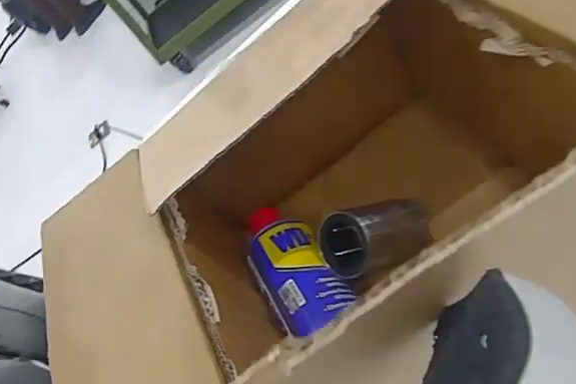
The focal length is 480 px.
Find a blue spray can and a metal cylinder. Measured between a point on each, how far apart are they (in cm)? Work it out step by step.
Blue spray can: at (303, 286), depth ~ 36.3 cm
Metal cylinder: at (370, 235), depth ~ 33.8 cm
Gap in the image plane ~ 5.8 cm
Depth gap = 36.3 - 33.8 = 2.5 cm
Total distance = sqrt(gap in the image plane**2 + depth gap**2) = sqrt(5.8**2 + 2.5**2) = 6.3 cm
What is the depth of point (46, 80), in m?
2.64
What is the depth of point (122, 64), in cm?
223.9
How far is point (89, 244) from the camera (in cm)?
38.4
